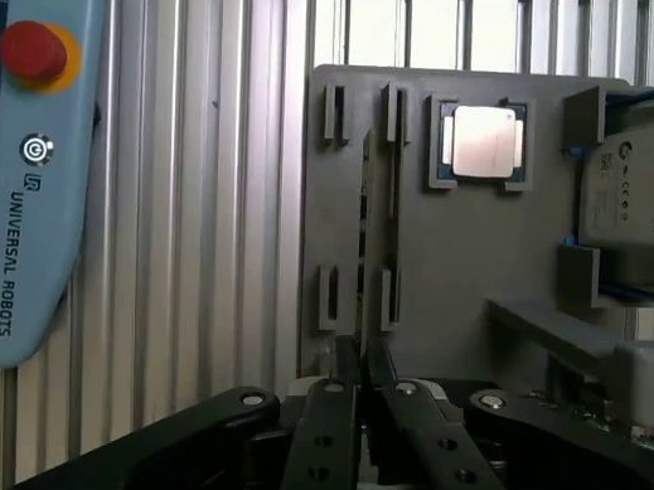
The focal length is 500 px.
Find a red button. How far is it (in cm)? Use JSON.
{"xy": [32, 52], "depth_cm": 24.6}
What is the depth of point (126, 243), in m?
0.308
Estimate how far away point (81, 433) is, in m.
0.307
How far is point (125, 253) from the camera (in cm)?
30.8
